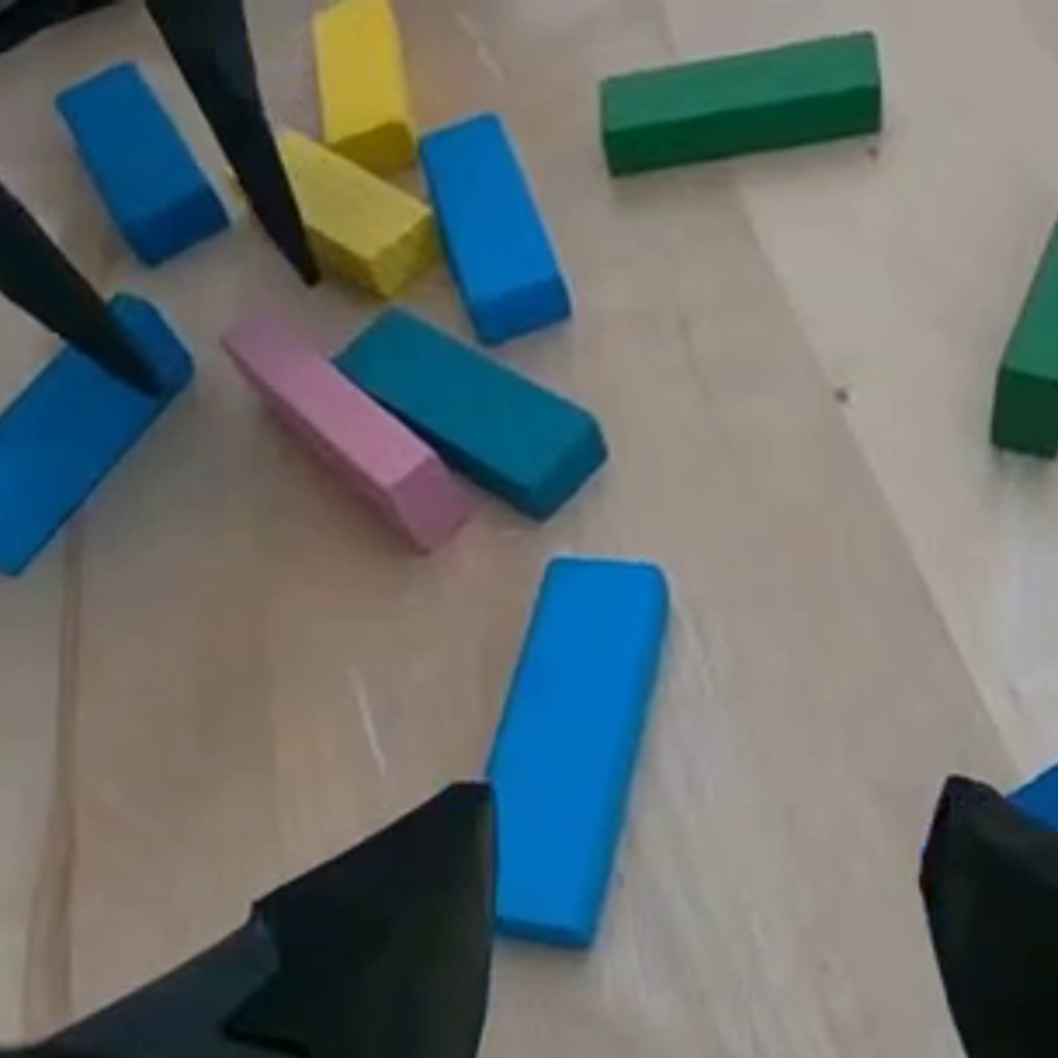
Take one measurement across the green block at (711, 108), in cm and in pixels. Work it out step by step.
Real span ≈ 7.5 cm
Edge pixels: (600, 128), (881, 79)
Apparent span = √((881 - 600)² + (128 - 79)²) = 285 px
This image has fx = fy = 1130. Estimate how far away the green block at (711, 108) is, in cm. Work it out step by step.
Distance from the camera = focal length · real span / apparent span = 1130 · 7.5 / 285 = 29.7 cm
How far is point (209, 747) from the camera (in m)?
0.245
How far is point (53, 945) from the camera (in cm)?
22.8
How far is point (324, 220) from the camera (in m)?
0.309
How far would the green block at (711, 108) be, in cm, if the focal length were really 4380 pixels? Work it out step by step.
Distance from the camera = focal length · real span / apparent span = 4380 · 7.5 / 285 = 115.3 cm
